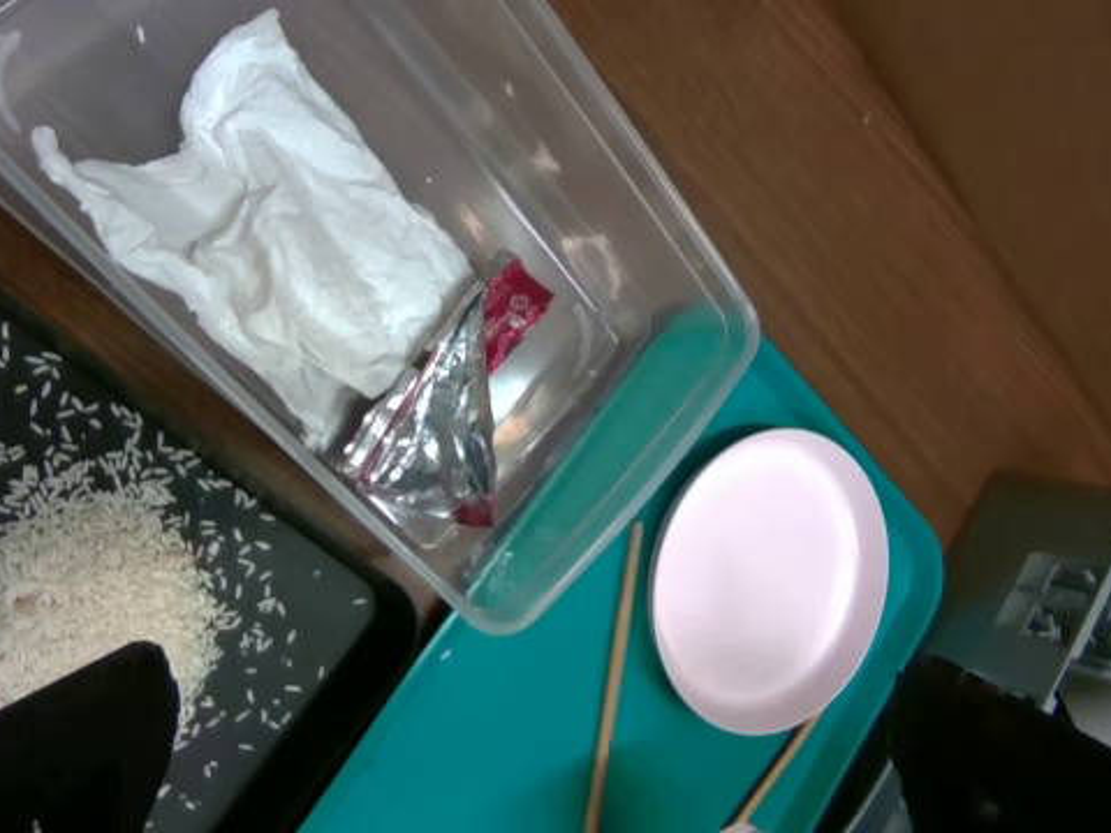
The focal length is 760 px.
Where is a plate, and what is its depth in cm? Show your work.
Pixel: (774, 542)
Edges: (744, 731), (794, 432)
Size in the image = √((794 - 744)² + (731 - 432)²) = 303 px
Actual size ≈ 18.7 cm
Depth = focal length × actual size / size in the image = 760 × 18.7 / 303 = 46.9 cm
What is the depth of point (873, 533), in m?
0.497
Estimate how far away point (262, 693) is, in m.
0.346
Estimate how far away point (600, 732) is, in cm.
42.7
